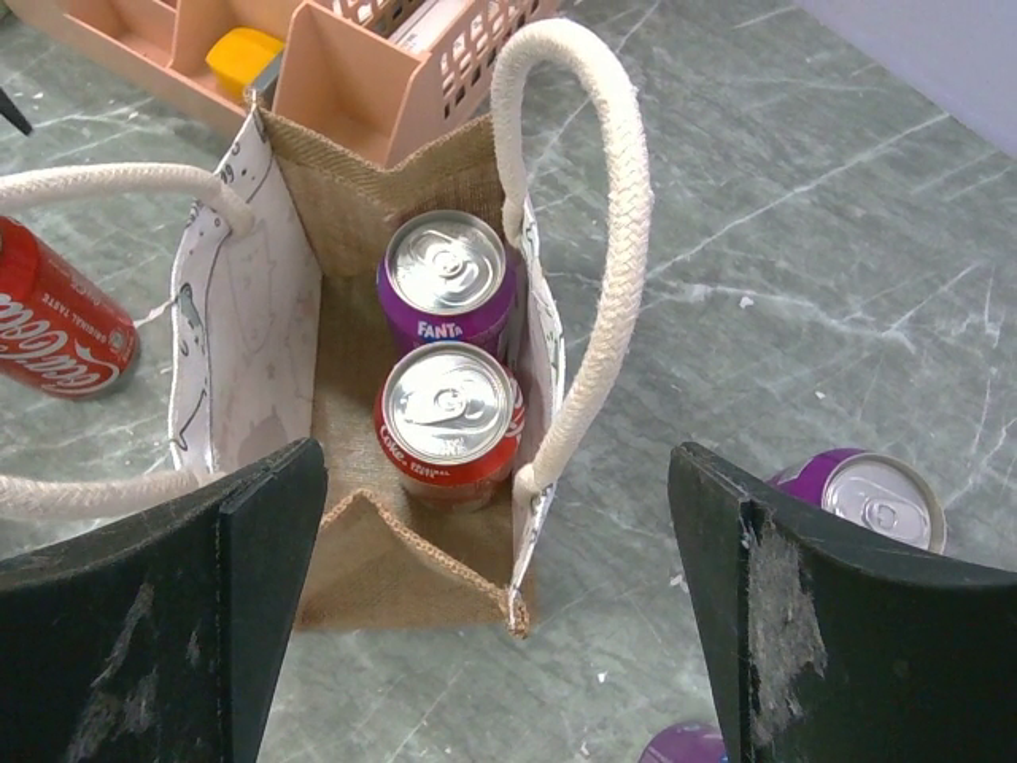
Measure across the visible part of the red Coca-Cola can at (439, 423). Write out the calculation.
True size ≈ 6.1 cm
Endpoints: (376, 408), (518, 443)
Apparent size = √((518 − 376)² + (443 − 408)²) = 146 px
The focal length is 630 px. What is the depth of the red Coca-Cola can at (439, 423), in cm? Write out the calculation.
Depth = focal length × true size / apparent size = 630 × 6.1 / 146 = 26.3 cm
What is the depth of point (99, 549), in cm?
7.9
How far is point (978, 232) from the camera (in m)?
0.451
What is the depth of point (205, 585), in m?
0.090
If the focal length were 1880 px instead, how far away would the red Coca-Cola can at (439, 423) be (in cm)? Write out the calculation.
Depth = focal length × true size / apparent size = 1880 × 6.1 / 146 = 78.5 cm
